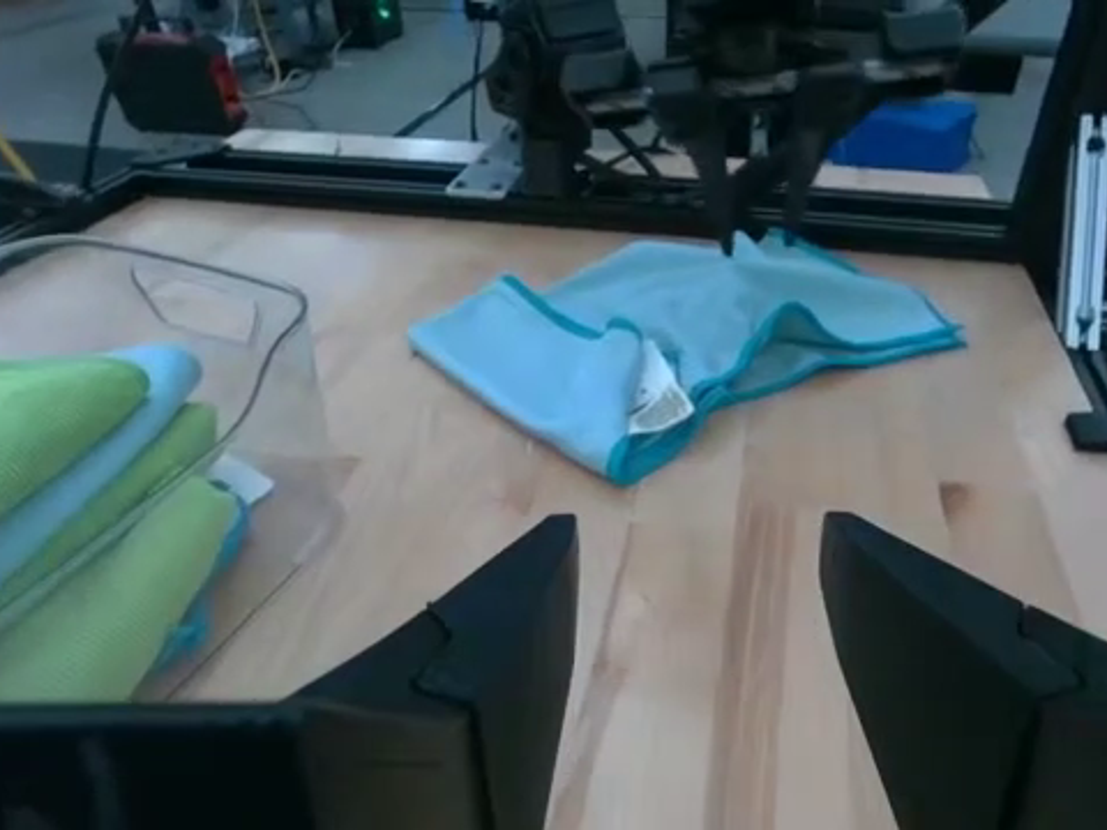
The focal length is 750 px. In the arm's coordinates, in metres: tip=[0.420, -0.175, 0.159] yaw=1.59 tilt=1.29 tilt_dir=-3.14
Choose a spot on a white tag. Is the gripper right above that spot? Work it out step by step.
White tag: pixel (663, 404)
Going straight down, the gripper lands: below the picture
Gap right in the picture ≈ 0.008 m
Gap up in the picture ≈ 0.229 m
Picture right, in the arm's axes = (cos(yaw), sin(yaw)) = (cos(1.59), sin(1.59)) = (-0.019, 1.000)
Picture up, in the arm's axes = (-sin(yaw), cos(yaw)) = (-1.000, -0.019)
Move = gap right * picture right + gap up * picture up = 0.008 * (-0.019, 1.000) + 0.229 * (-1.000, -0.019) = (-0.229, 0.004) m
Target = tip + move = (0.420, -0.175) + (-0.229, 0.004) = (0.191, -0.171) m
Distance to move = sqrt((-0.229)^2 + 0.004^2) = 0.229 m
Lined up (within 0.02 m)? 0.229 >= 0.02, so no
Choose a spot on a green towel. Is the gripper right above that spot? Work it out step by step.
Green towel: pixel (72, 655)
Going straight down, the gripper lands: below the picture
Gap right in the picture ≈ -0.190 m
Gap up in the picture ≈ 0.073 m
Picture right, in the arm's axes = (cos(yaw), sin(yaw)) = (cos(1.59), sin(1.59)) = (-0.019, 1.000)
Picture up, in the arm's axes = (-sin(yaw), cos(yaw)) = (-1.000, -0.019)
Move = gap right * picture right + gap up * picture up = -0.190 * (-0.019, 1.000) + 0.073 * (-1.000, -0.019) = (-0.069, -0.191) m
Target = tip + move = (0.420, -0.175) + (-0.069, -0.191) = (0.351, -0.366) m
Distance to move = sqrt((-0.069)^2 + (-0.191)^2) = 0.203 m
Lined up (within 0.02 m)? 0.203 >= 0.02, so no
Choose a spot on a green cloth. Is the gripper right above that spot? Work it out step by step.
Green cloth: pixel (185, 439)
Going straight down, the gripper lands: below the picture
Gap right in the picture ≈ -0.190 m
Gap up in the picture ≈ 0.164 m
Picture right, in the arm's axes = (cos(yaw), sin(yaw)) = (cos(1.59), sin(1.59)) = (-0.019, 1.000)
Picture up, in the arm's axes = (-sin(yaw), cos(yaw)) = (-1.000, -0.019)
Move = gap right * picture right + gap up * picture up = -0.190 * (-0.019, 1.000) + 0.164 * (-1.000, -0.019) = (-0.160, -0.193) m
Target = tip + move = (0.420, -0.175) + (-0.160, -0.193) = (0.260, -0.368) m
Distance to move = sqrt((-0.160)^2 + (-0.193)^2) = 0.251 m
Lined up (within 0.02 m)? 0.251 >= 0.02, so no
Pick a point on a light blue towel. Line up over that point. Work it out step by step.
Light blue towel: pixel (734, 323)
Going straight down, the gripper lands: below the picture
Gap right in the picture ≈ 0.052 m
Gap up in the picture ≈ 0.305 m
Picture right, in the arm's axes = (cos(yaw), sin(yaw)) = (cos(1.59), sin(1.59)) = (-0.019, 1.000)
Picture up, in the arm's axes = (-sin(yaw), cos(yaw)) = (-1.000, -0.019)
Move = gap right * picture right + gap up * picture up = 0.052 * (-0.019, 1.000) + 0.305 * (-1.000, -0.019) = (-0.306, 0.046) m
Target = tip + move = (0.420, -0.175) + (-0.306, 0.046) = (0.114, -0.129) m
Distance to move = sqrt((-0.306)^2 + 0.046^2) = 0.309 m
Lined up already (within 0.02 m)? 0.309 >= 0.02, so no
